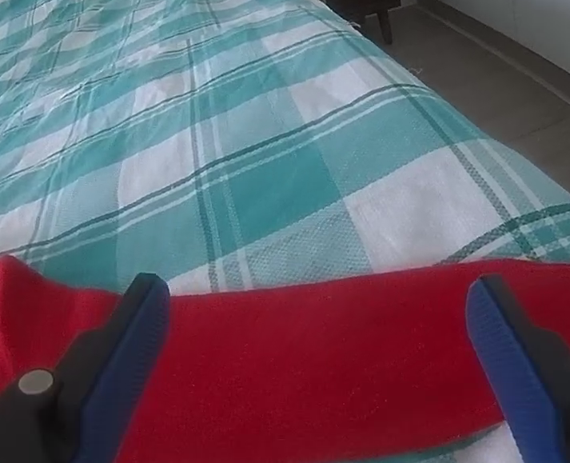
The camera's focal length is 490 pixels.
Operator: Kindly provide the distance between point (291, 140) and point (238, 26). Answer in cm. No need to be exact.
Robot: 37 centimetres
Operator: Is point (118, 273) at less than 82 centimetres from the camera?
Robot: yep
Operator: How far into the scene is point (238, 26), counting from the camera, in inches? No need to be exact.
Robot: 26 inches
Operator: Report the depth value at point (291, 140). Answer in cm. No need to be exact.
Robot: 38 centimetres
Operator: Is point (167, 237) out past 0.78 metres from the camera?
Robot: nope
